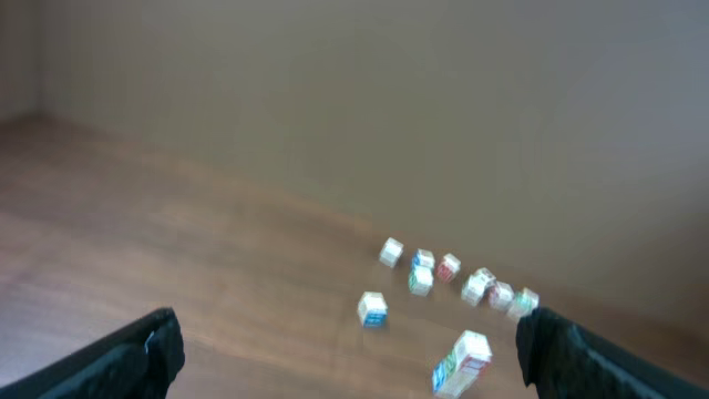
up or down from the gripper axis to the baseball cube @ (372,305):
down
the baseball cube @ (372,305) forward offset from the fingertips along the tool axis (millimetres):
331
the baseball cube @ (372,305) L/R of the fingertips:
right
